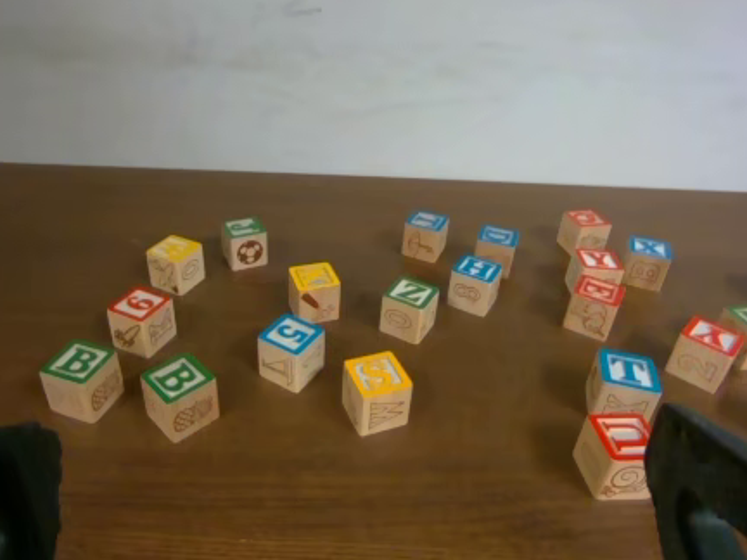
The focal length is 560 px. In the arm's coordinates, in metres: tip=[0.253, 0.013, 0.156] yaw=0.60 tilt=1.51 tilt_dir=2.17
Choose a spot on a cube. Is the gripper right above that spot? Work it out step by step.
Cube: pixel (180, 384)
Going straight down, the gripper lands: below the picture
Gap right in the picture ~ -0.076 m
Gap up in the picture ~ 0.156 m
Picture right, in the arm's axes = (cos(yaw), sin(yaw)) = (cos(0.60), sin(0.60)) = (0.825, 0.565)
Picture up, in the arm's axes = (-sin(yaw), cos(yaw)) = (-0.565, 0.825)
Move = gap right * picture right + gap up * picture up = -0.076 * (0.825, 0.565) + 0.156 * (-0.565, 0.825) = (-0.151, 0.086) m
Goal = tip + move = (0.253, 0.013) + (-0.151, 0.086) = (0.102, 0.099) m
Distance to move = sqrt((-0.151)**2 + 0.086**2) = 0.174 m
Lined up (within 0.02 m)? 0.174 >= 0.02, so no
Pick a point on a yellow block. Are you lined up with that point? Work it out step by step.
Yellow block: pixel (376, 370)
Going straight down, the gripper lands: below the picture
Gap right in the picture ~ 0.029 m
Gap up in the picture ~ 0.172 m
Picture right, in the arm's axes = (cos(yaw), sin(yaw)) = (cos(0.60), sin(0.60)) = (0.825, 0.565)
Picture up, in the arm's axes = (-sin(yaw), cos(yaw)) = (-0.565, 0.825)
Move = gap right * picture right + gap up * picture up = 0.029 * (0.825, 0.565) + 0.172 * (-0.565, 0.825) = (-0.073, 0.158) m
Goal = tip + move = (0.253, 0.013) + (-0.073, 0.158) = (0.180, 0.171) m
Distance to move = sqrt((-0.073)**2 + 0.158**2) = 0.174 m
Lined up (within 0.02 m)? 0.174 >= 0.02, so no
